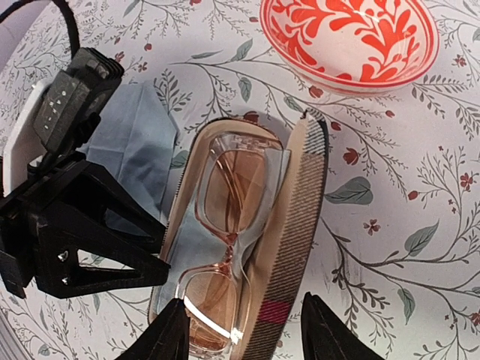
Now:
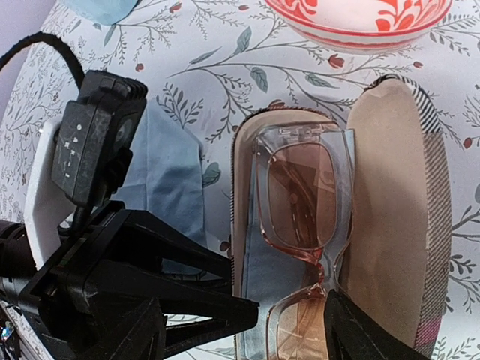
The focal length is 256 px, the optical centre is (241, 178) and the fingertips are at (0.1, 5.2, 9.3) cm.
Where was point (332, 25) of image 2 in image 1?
[322, 59]
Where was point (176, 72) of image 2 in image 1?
[177, 61]
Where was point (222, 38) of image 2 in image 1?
[225, 42]
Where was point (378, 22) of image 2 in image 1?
[364, 66]
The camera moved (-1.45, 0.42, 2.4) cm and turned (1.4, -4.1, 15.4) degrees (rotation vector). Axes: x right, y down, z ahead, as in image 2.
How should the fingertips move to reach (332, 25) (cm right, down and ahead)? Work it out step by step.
Same point in image 1: (322, 59)
Lens distortion: too large to triangulate
Depth by eye ≈ 14.2 cm
Right of the camera ≈ 6.1 cm
Down from the camera ≈ -10.2 cm
Offset = (right, down, depth) − fingertips = (6.1, -10.2, 14.2) − (0.1, 5.2, 9.3) = (6.0, -15.4, 4.9) cm
Between the fingers? no
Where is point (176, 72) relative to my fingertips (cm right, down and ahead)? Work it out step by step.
Same point in image 1: (177, 61)
Lens distortion: too large to triangulate
Depth by eye ≈ 19.7 cm
Right of the camera ≈ -5.4 cm
Down from the camera ≈ -8.9 cm
Offset = (right, down, depth) − fingertips = (-5.4, -8.9, 19.7) − (0.1, 5.2, 9.3) = (-5.5, -14.1, 10.4) cm
Between the fingers? no
